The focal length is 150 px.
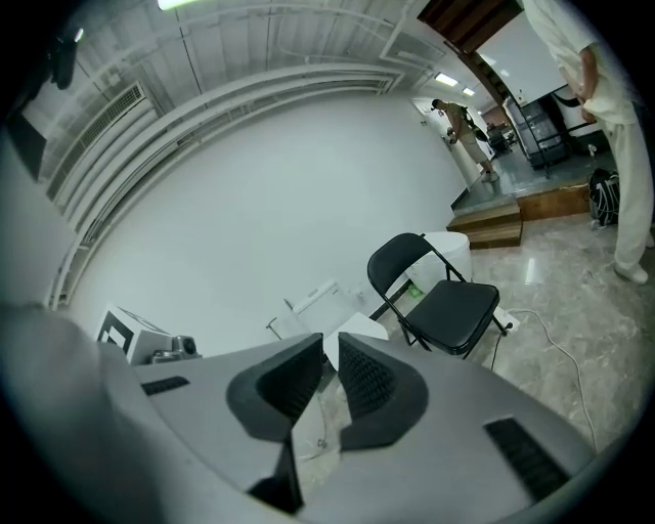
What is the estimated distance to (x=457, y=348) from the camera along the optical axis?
1.465 ft

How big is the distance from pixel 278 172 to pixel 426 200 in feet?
6.12

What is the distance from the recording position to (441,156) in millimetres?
2024

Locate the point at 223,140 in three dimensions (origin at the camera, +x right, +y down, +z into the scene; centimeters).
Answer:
(-106.9, -121.8, 117.7)

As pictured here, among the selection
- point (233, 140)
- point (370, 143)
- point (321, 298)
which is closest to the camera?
point (321, 298)

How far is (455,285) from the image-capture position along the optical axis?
73.4 centimetres

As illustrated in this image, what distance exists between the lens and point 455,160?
213.9cm

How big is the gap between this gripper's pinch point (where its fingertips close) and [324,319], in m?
1.01

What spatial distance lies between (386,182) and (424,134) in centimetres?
157.4

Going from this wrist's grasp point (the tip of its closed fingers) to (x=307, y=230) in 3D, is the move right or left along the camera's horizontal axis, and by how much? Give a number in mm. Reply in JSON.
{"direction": "left", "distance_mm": 177}

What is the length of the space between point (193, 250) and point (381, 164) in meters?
2.18

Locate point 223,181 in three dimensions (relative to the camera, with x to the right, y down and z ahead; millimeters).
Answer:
(-967, -720, 1191)

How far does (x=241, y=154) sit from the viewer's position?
1.23m

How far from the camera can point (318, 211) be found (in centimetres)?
142.5

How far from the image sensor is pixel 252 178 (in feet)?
4.15

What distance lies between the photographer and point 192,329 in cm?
107.2

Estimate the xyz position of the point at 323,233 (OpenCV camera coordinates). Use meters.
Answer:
(-0.036, -0.236, 1.428)

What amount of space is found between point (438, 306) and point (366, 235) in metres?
0.99

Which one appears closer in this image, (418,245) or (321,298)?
(418,245)

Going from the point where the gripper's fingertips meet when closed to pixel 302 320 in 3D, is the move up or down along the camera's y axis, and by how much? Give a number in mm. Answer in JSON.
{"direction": "down", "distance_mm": 366}

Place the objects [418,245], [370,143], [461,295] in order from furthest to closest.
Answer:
[370,143] → [418,245] → [461,295]

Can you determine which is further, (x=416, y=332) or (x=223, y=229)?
(x=223, y=229)

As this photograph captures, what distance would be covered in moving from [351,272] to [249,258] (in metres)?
0.95

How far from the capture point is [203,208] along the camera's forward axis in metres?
1.14

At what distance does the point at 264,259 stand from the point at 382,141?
203.4 centimetres

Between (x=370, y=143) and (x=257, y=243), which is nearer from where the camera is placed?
(x=257, y=243)

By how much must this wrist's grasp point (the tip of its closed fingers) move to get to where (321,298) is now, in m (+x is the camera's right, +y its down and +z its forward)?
(-0.034, 0.219, 0.941)
